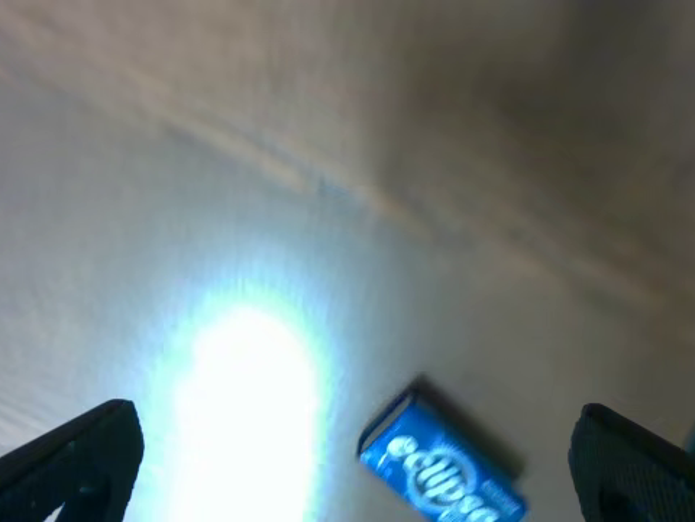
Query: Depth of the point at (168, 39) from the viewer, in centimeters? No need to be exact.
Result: ~22 cm
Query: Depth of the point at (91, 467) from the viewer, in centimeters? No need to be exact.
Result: ~8 cm
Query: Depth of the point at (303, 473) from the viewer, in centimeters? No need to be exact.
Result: ~25 cm
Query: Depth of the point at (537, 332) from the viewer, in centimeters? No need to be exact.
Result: ~23 cm
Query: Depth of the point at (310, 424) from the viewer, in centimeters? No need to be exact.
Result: ~24 cm
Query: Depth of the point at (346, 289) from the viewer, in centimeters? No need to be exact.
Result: ~23 cm
